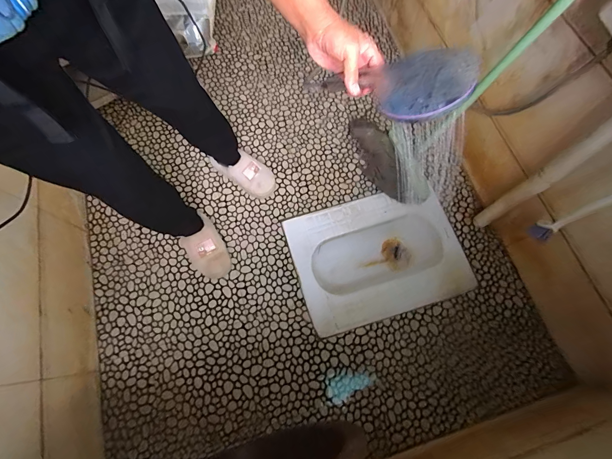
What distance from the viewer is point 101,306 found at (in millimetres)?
974

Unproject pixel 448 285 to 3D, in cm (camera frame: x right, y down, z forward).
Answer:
(48.0, 18.7, 103.4)

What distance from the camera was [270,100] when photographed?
1.254 m

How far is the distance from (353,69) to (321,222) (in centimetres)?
71.3

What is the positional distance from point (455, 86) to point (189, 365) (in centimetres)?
96.6

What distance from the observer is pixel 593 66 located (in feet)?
2.078

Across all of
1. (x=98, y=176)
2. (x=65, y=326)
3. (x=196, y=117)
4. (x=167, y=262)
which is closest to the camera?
(x=98, y=176)

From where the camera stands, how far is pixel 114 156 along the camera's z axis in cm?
54.4

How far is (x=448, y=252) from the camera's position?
1.077 meters

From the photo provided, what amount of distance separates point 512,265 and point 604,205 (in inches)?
14.45

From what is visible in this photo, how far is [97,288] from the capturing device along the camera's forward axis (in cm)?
99.3

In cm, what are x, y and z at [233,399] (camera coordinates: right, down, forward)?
(-21.2, 49.7, 89.9)

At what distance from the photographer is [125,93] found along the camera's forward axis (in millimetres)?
566

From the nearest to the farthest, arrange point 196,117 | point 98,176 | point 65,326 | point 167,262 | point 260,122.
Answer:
point 98,176
point 196,117
point 65,326
point 167,262
point 260,122

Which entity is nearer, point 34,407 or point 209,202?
point 34,407

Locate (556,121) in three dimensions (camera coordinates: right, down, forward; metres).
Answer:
(0.618, -0.266, 0.760)

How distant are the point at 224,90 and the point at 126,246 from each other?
725mm

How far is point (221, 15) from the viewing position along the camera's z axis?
139.9 cm

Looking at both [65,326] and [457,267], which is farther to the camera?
[457,267]

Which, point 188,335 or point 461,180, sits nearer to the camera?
point 188,335

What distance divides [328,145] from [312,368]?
2.617 feet

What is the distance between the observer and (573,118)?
708 millimetres

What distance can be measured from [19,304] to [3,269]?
0.087 meters
